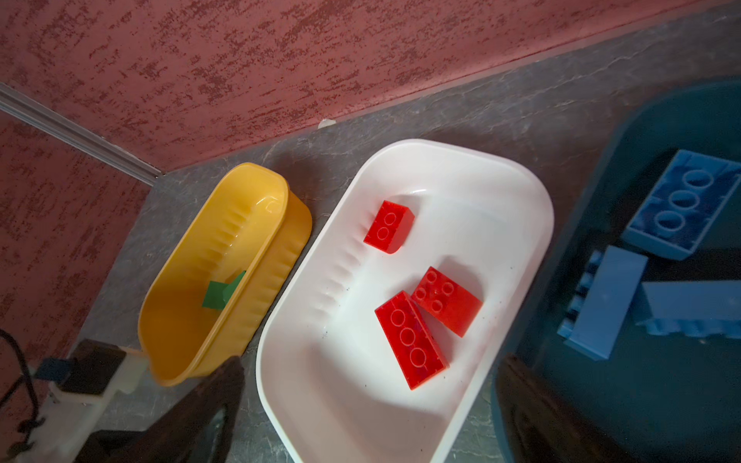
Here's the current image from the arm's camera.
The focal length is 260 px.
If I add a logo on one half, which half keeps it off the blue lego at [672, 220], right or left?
left
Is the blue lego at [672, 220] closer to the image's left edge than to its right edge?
no
